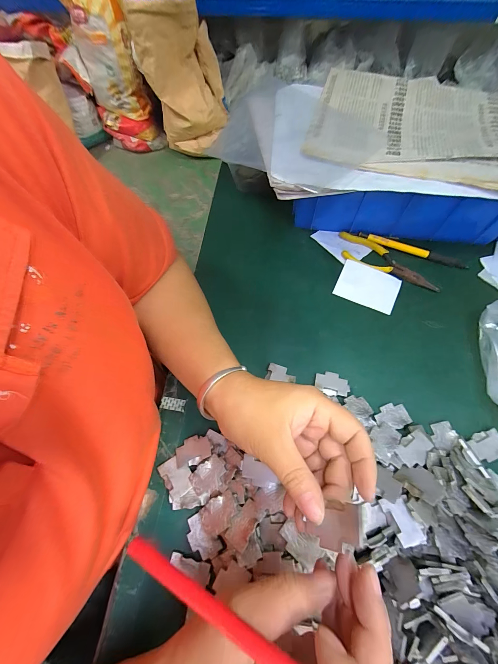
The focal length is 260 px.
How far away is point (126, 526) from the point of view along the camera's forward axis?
0.23 meters

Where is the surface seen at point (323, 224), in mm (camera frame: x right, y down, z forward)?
(102, -148, 360)

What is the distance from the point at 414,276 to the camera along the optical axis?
1.105 feet

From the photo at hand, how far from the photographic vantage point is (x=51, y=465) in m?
0.16

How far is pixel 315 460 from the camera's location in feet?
0.65

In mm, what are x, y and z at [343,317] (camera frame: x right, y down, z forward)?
(114, -17, 320)

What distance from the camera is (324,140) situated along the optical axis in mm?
308

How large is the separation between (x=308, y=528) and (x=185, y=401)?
6.65 inches

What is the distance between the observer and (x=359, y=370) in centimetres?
29.6

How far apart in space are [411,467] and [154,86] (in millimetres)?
2100

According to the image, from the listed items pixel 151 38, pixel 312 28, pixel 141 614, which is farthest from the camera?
pixel 151 38

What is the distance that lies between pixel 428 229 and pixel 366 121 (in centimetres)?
15.4

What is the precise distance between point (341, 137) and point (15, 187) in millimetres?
334

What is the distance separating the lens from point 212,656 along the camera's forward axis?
133 millimetres

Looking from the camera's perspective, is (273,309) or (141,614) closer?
(141,614)

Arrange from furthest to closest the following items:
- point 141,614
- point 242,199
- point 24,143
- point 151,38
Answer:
point 151,38
point 242,199
point 141,614
point 24,143

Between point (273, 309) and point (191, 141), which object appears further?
point (191, 141)

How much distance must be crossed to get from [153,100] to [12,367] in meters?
2.32

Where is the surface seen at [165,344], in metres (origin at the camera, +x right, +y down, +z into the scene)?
(-0.081, 0.013, 0.257)

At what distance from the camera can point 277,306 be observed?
1.091ft

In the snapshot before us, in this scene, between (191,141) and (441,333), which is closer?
(441,333)

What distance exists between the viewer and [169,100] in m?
1.51

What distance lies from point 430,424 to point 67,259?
0.34 metres
